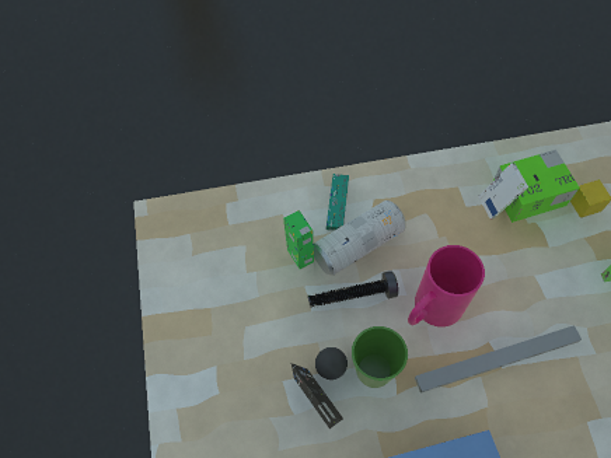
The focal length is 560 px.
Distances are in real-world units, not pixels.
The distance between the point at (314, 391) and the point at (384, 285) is 0.184 meters.
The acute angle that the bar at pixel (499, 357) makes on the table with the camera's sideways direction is 17 deg.
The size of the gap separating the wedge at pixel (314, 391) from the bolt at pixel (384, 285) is 0.083 meters.
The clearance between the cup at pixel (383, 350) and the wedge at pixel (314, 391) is 0.047 meters.
